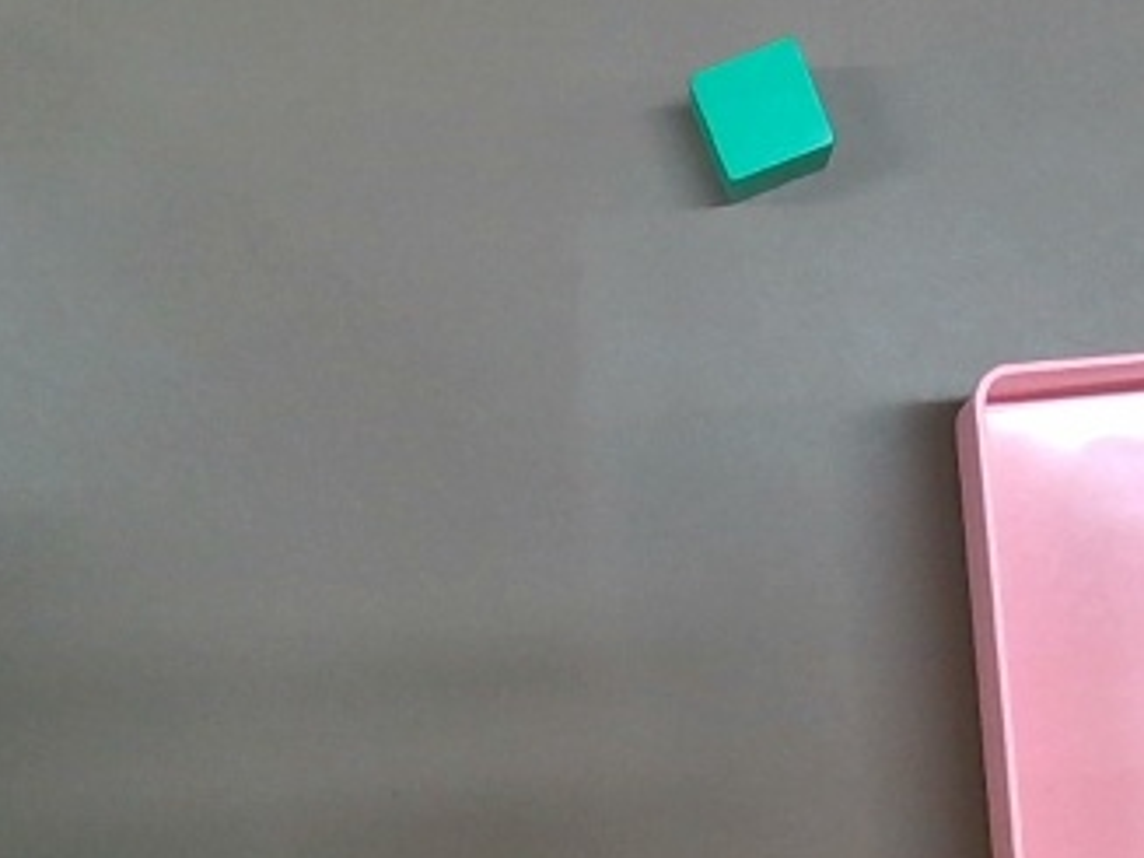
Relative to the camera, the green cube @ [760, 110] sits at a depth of 57.5 centimeters.
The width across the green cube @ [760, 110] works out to 4.9 centimeters.
